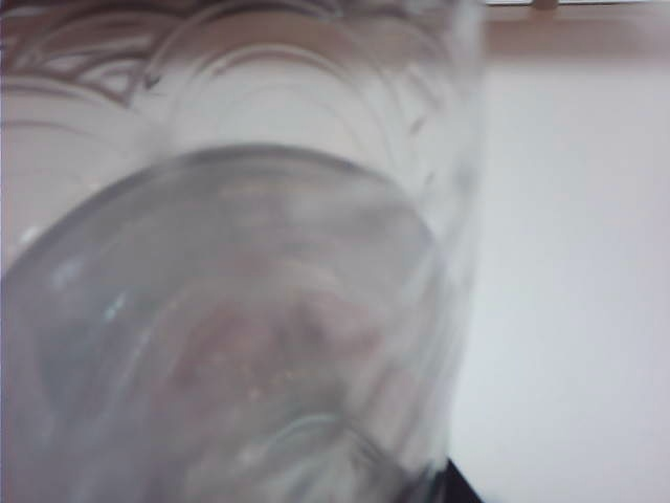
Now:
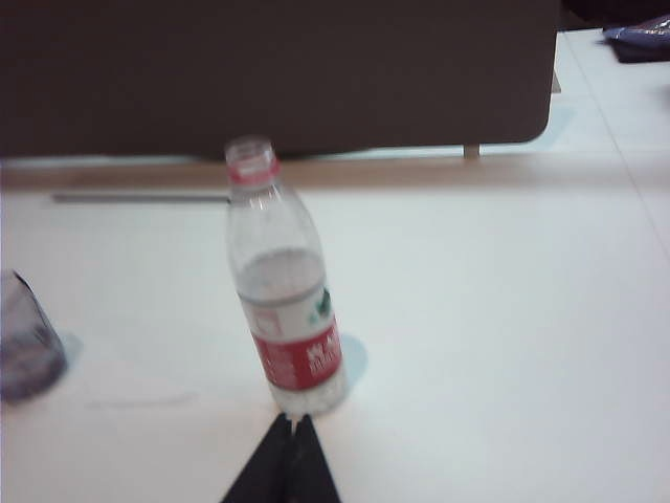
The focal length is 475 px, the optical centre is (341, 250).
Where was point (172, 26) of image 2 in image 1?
out of view
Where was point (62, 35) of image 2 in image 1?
out of view
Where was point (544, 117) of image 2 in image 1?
out of view
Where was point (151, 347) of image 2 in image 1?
out of view
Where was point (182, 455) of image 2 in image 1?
out of view
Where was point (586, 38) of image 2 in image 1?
out of view
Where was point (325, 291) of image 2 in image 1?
out of view
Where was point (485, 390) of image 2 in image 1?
out of view
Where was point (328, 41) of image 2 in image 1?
out of view
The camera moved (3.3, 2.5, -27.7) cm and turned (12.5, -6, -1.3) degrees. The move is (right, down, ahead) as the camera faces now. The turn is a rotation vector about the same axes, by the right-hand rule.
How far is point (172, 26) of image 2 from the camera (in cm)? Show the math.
Match in image 1: out of view, so can't triangulate
Depth ≈ 70.6 cm
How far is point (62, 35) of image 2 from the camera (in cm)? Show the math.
Match in image 1: out of view, so can't triangulate
Depth ≈ 75.9 cm
